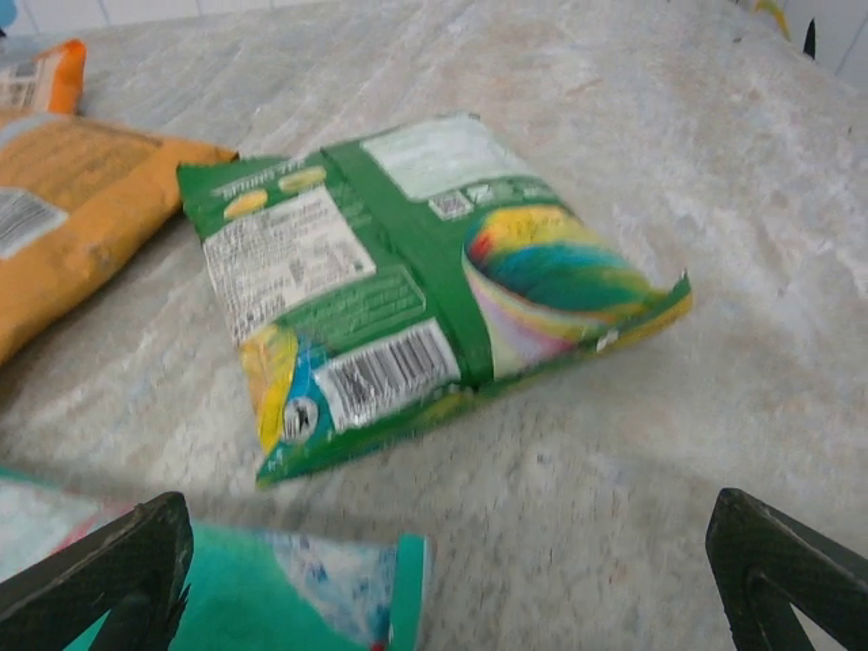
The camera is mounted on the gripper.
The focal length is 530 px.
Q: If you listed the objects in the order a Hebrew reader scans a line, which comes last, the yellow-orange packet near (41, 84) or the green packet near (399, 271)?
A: the yellow-orange packet
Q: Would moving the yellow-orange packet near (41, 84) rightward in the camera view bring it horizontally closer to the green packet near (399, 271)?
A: yes
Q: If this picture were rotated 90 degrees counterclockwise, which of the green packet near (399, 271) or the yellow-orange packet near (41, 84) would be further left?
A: the yellow-orange packet
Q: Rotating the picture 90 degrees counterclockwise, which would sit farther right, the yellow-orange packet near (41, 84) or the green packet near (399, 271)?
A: the green packet
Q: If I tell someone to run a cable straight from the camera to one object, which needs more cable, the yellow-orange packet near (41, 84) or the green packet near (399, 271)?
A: the yellow-orange packet
